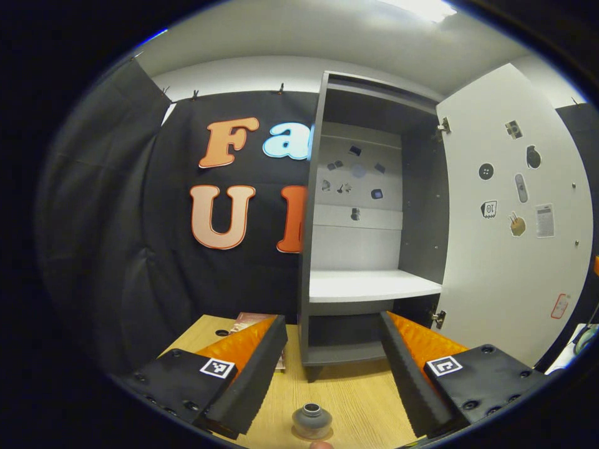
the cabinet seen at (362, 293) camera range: 38.1 centimetres
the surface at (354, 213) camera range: 66.0 centimetres
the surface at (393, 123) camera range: 56.4 centimetres
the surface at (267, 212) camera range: 83.9 centimetres
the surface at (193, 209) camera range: 83.3 centimetres
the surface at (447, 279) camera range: 36.5 centimetres
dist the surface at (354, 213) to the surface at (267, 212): 37.1 centimetres
